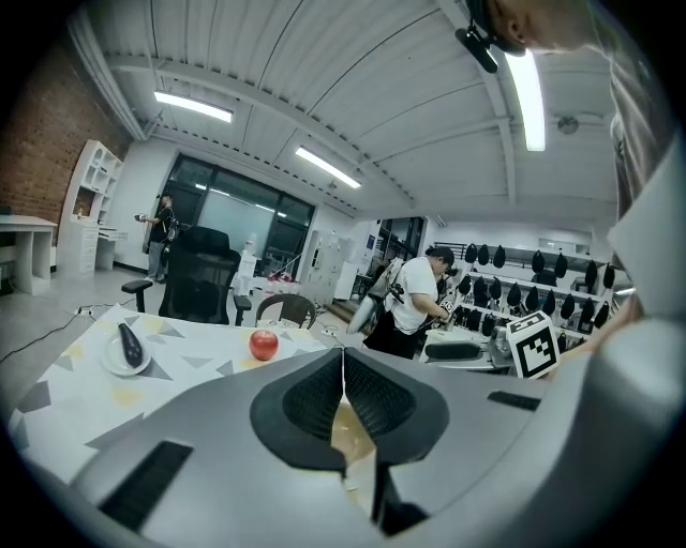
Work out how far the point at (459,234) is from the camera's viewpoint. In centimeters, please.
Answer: 622.5 cm
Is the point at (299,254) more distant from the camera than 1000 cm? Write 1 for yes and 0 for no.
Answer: 0
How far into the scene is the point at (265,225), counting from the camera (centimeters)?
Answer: 365.1 cm
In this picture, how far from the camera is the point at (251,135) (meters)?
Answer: 2.116 m
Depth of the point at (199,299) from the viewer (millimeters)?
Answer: 889 mm
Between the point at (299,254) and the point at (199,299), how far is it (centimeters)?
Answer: 343.0 cm
